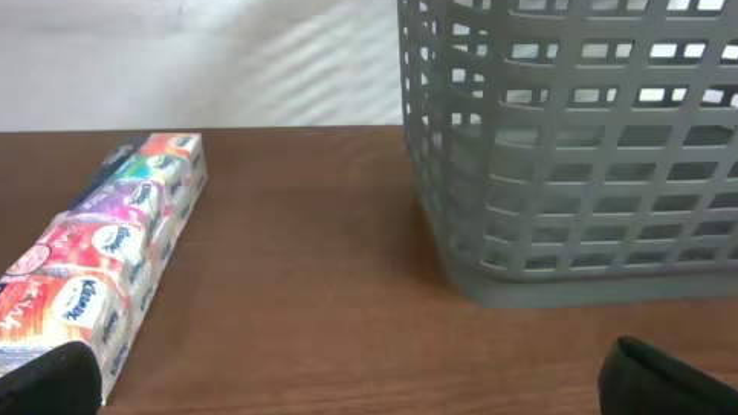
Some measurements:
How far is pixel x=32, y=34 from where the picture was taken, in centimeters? 53.5 cm
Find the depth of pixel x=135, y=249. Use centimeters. 31.9 cm
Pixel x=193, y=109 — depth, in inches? 23.5 in
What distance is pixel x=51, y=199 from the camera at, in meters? 0.463 m
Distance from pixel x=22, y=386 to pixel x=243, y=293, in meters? 0.292 m
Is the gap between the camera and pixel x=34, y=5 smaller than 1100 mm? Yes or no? yes
